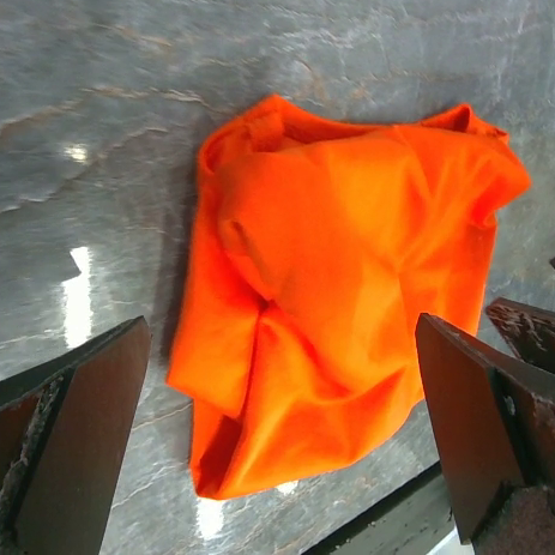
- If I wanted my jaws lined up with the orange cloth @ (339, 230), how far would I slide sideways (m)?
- 0.023 m to the right
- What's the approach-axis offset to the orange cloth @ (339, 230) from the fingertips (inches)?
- 1.9 in
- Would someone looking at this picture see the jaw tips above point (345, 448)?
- yes
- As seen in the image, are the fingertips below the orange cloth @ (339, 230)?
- yes
